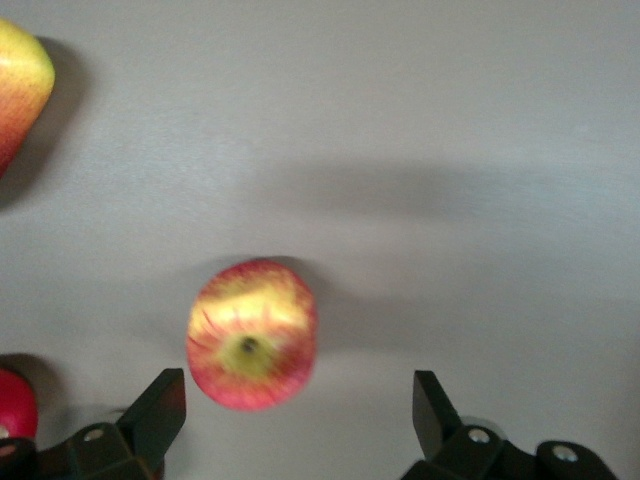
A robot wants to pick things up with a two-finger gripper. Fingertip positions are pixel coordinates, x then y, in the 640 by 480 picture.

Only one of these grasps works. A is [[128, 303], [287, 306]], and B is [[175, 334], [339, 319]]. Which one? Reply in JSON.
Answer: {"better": "B", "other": "finger_hits_object"}

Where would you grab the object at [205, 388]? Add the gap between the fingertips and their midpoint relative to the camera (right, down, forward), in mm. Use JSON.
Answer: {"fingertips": [[177, 302], [333, 349]], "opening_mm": 88, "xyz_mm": [-36, 45, 210]}

